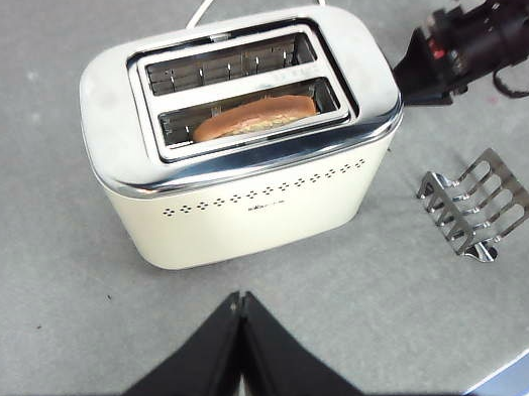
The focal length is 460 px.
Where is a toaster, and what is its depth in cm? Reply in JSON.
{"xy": [225, 198], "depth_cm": 35.1}
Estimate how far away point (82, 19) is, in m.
0.654
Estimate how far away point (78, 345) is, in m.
0.451
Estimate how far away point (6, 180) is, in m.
0.536
